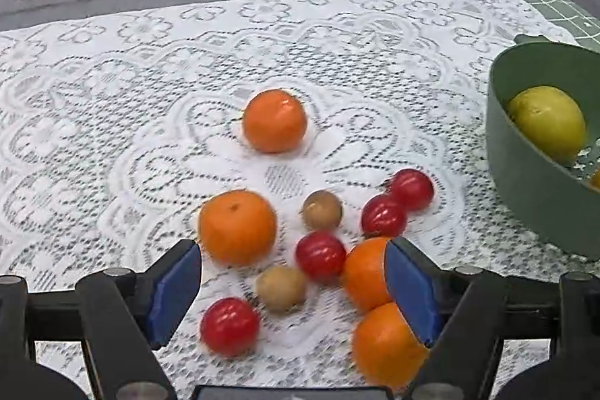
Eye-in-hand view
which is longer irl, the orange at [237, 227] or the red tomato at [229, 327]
orange

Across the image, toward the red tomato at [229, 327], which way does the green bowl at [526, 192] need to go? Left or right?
left

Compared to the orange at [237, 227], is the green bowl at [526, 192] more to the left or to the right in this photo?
right

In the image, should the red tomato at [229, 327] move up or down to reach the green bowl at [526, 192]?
up

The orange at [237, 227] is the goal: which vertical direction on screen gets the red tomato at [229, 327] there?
up

